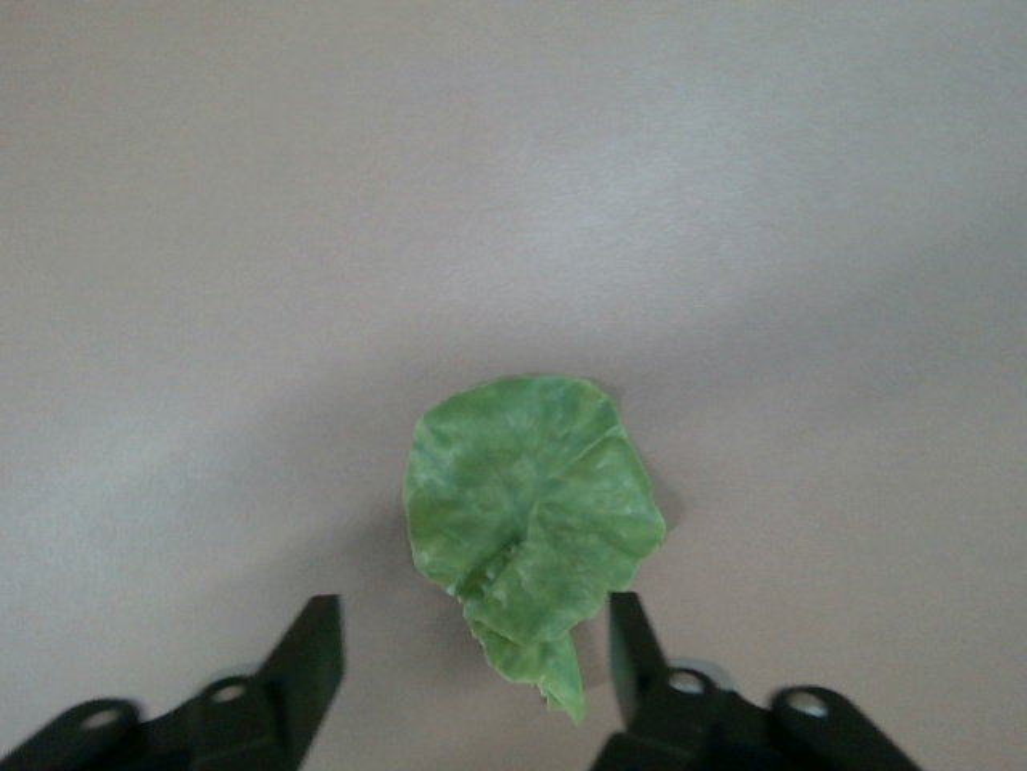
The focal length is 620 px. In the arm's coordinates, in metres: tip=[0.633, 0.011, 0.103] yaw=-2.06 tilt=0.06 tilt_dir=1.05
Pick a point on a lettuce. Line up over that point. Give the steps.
Lettuce: at (533, 514)
Going straight down, the gripper lands at: (504, 497)
Error right in the picture ≈ 0.013 m
Error up in the picture ≈ -0.007 m
Picture right, in the arm's axes = (cos(yaw), sin(yaw)) = (cos(-2.06), sin(-2.06)) = (-0.470, -0.883)
Picture up, in the arm's axes = (-sin(yaw), cos(yaw)) = (0.883, -0.470)
Move = error right × picture right + error up × picture up = 0.013 × (-0.470, -0.883) + (-0.007) × (0.883, -0.470) = (-0.012, -0.008) m
New position = tip + move = (0.633, 0.011) + (-0.012, -0.008) = (0.621, 0.003) m
Length of the move = √((-0.012)² + (-0.008)²) = 0.014 m
Lined up before moving (within 0.02 m)? 0.014 < 0.02, so yes
